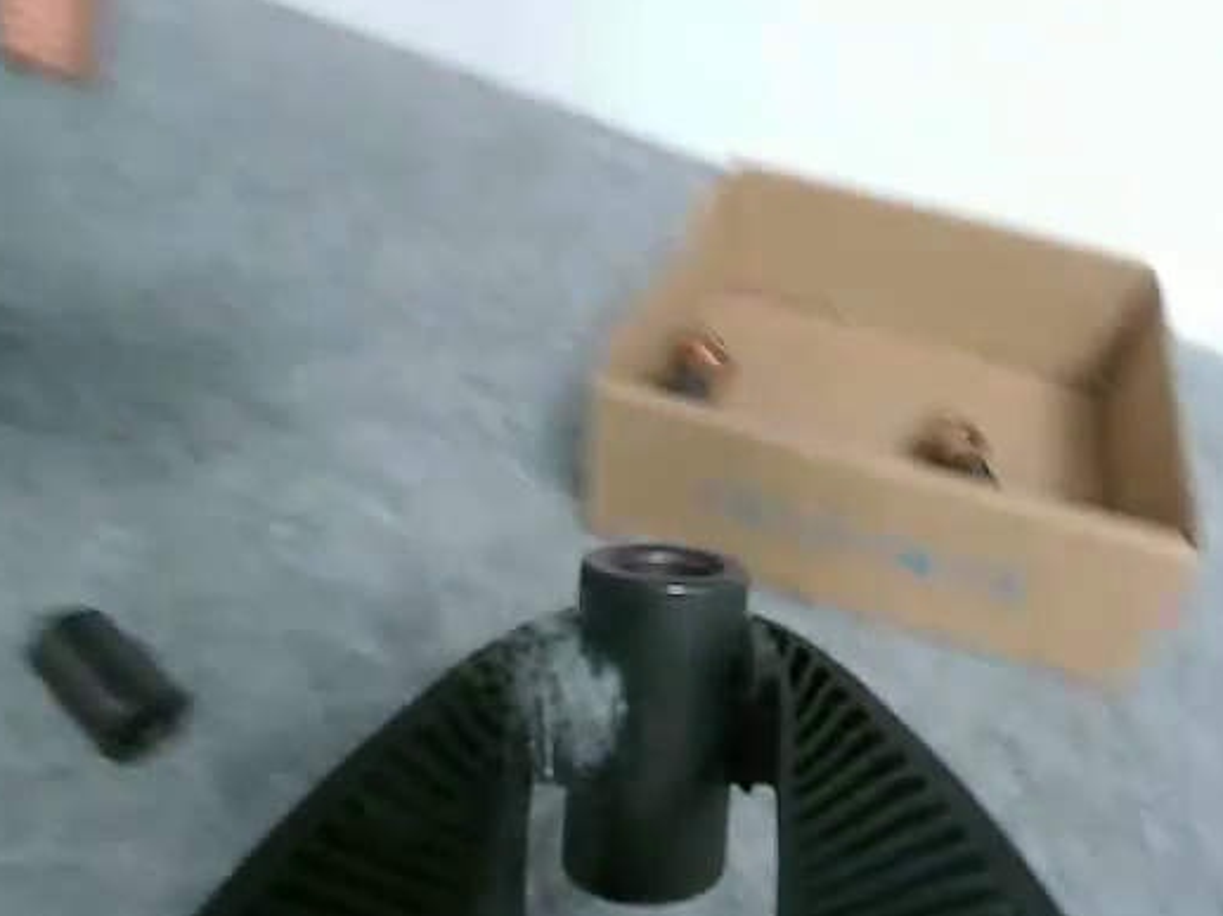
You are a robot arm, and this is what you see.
**Please report the distance between the lens and the loose sleeve near (107, 682).
1) 11.1 centimetres
2) 5.6 centimetres
3) 21.7 centimetres**
3

**What would a ruler say the loose sleeve near (107, 682) is, lengthwise?
1) 1.8 centimetres
2) 3.7 centimetres**
2

**Estimate depth: the black sleeve near (654, 798).
1) 16.8 centimetres
2) 11.7 centimetres
3) 24.2 centimetres**
2

